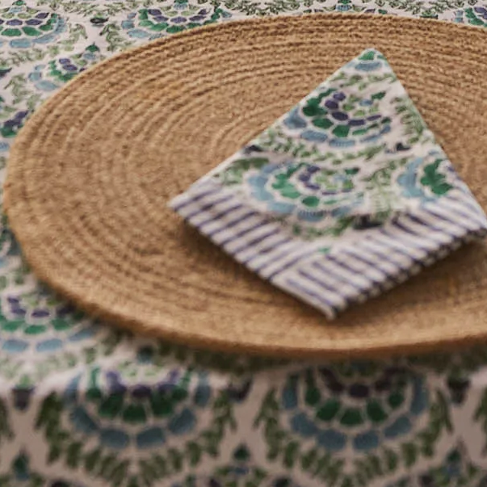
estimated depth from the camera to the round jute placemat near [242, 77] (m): 1.7
